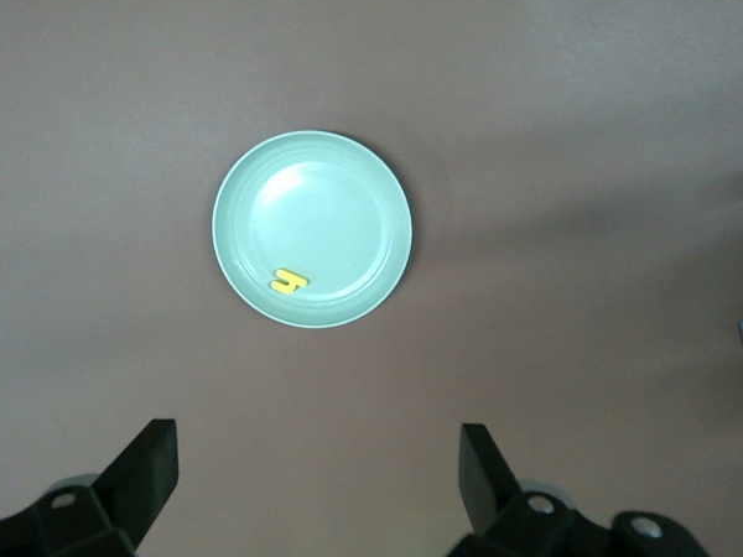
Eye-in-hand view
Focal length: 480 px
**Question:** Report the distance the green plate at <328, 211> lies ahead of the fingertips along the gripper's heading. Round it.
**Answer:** Looks like 34 cm.

